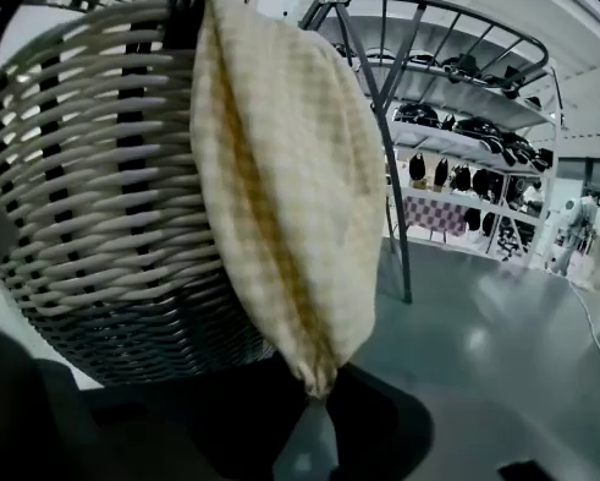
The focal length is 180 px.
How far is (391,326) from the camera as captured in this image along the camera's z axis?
42.5cm

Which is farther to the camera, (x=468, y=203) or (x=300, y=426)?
(x=468, y=203)

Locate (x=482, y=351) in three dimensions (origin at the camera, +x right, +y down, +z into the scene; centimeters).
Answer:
(47.4, 27.9, 29.2)

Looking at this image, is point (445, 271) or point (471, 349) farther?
point (445, 271)

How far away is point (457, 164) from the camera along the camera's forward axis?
4.355ft

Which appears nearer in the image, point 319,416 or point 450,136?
point 319,416

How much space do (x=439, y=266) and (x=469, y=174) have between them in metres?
1.26

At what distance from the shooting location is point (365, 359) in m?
0.34

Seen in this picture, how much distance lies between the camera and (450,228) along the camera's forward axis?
153.8 centimetres

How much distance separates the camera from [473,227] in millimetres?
1367

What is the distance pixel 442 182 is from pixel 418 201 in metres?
0.30

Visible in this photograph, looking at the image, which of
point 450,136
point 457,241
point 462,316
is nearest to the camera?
point 462,316

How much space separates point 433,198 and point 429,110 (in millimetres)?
639

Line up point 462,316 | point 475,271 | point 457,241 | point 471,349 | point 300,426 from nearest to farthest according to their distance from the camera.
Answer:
point 300,426 → point 471,349 → point 462,316 → point 475,271 → point 457,241

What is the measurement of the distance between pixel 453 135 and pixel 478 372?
1.26 metres

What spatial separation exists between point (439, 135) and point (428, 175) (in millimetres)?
616

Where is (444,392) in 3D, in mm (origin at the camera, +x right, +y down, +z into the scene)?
(285, 298, 227)

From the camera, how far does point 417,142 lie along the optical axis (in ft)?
3.95

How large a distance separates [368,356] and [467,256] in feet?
3.68

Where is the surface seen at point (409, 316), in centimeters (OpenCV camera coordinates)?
(32.4, 21.9, 45.6)

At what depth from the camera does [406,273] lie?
49.7cm

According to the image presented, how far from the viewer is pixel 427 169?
55.77 inches

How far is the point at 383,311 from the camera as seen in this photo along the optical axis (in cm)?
48.4
